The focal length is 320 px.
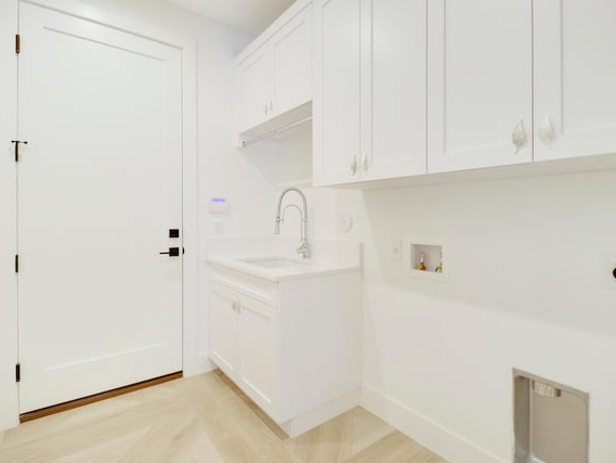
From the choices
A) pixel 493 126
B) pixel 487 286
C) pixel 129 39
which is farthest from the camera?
pixel 129 39

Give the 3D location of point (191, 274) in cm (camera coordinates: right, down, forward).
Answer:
(-87, 32, 246)

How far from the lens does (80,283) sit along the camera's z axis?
2061 mm

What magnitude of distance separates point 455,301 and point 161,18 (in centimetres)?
266

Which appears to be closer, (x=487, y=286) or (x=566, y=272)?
(x=566, y=272)

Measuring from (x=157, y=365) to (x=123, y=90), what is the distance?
190cm

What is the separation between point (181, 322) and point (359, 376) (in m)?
1.35

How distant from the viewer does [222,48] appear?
2.60 meters

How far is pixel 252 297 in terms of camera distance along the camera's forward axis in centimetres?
188

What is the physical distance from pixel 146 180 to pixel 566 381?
2524mm

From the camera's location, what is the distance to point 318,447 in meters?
1.66

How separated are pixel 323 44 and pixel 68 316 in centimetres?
218

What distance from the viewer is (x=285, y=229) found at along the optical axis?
274 cm

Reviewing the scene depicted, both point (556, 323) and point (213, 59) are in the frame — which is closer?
point (556, 323)

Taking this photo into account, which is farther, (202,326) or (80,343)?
(202,326)

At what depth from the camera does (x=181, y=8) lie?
7.89ft

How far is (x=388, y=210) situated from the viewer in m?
1.86

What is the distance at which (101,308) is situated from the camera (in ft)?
6.99

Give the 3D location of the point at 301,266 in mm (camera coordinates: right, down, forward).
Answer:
(-40, 225, 2109)

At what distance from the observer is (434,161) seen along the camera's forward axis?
1212 millimetres

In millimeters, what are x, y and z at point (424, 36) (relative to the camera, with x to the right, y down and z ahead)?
(449, -746, 1228)

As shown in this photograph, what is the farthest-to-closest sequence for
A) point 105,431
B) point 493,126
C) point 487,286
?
point 105,431
point 487,286
point 493,126

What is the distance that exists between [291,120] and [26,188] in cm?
161
